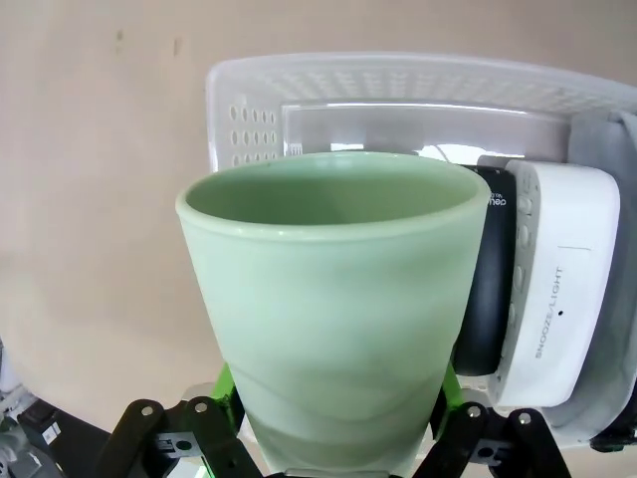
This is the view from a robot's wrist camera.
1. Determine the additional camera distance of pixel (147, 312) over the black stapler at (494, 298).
Something like 11.5 cm.
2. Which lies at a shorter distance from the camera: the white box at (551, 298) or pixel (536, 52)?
The white box at (551, 298) sits closer.
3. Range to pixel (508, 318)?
Looks like 16.7 cm.
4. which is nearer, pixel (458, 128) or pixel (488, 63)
Pixel (488, 63) is closer.
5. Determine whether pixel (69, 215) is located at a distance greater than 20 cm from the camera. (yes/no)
Yes.
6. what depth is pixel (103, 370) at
The camera is 32.4 cm from pixel (103, 370).
